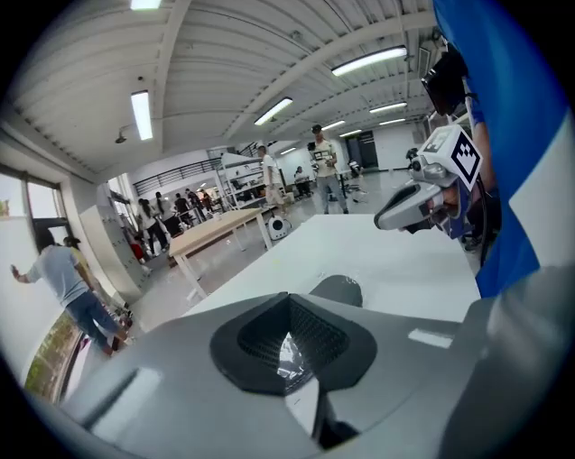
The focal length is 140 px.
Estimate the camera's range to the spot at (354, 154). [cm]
about 600.6 cm
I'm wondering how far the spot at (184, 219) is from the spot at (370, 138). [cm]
about 918.9 cm
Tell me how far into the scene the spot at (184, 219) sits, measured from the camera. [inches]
about 181.5 in
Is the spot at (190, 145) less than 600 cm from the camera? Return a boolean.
true
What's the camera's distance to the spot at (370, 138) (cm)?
about 533.2 cm
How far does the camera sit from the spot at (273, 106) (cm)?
about 221.7 cm
